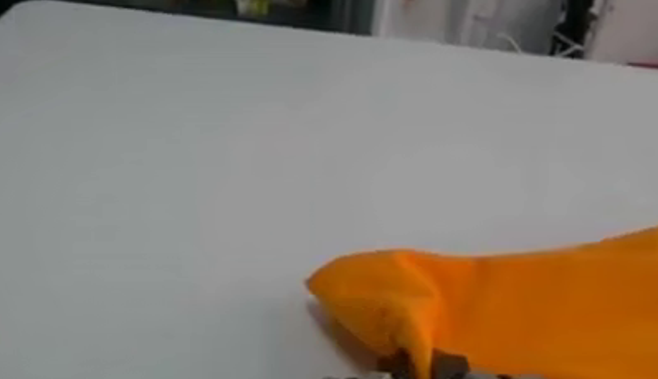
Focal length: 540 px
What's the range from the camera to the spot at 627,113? 20.5 inches
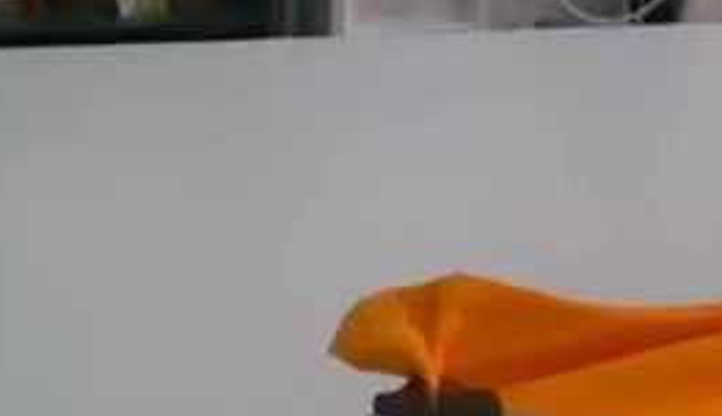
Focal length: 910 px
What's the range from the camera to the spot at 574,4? 80.8 inches
